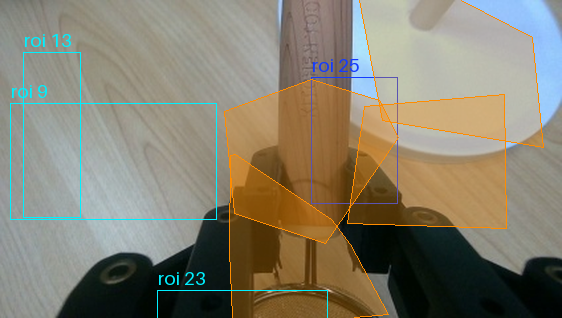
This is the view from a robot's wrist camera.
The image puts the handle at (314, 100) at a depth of 0.088m.
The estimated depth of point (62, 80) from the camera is 0.180m.
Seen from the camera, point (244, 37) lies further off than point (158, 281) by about 0.141m.
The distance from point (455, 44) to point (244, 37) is 0.151m.
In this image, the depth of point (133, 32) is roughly 0.197m.
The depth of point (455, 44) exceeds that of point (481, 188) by 0.027m.
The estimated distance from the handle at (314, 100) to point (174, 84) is 0.129m.
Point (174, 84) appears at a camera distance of 0.186m.
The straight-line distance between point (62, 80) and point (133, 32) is 0.054m.
